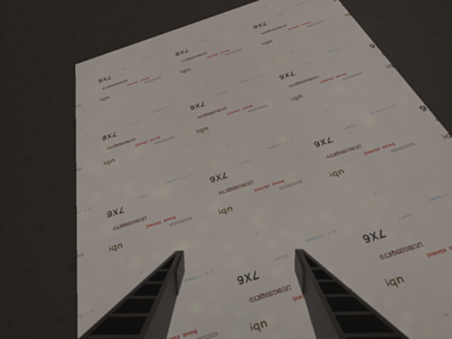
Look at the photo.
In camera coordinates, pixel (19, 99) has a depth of 0.321 m.
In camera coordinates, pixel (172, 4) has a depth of 0.354 m.
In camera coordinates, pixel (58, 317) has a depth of 0.203 m.
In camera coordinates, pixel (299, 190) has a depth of 0.215 m.
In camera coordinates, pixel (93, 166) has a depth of 0.259 m.
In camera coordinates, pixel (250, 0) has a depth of 0.330 m.
